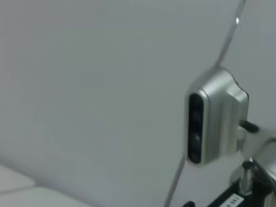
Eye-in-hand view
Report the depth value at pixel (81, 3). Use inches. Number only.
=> 36.0
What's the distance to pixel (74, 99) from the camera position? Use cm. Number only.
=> 92.0
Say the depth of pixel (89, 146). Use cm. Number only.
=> 91.4
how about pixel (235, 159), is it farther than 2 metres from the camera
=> Nope.
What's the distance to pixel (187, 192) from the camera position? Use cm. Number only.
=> 87.6
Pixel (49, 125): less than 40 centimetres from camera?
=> Nope.
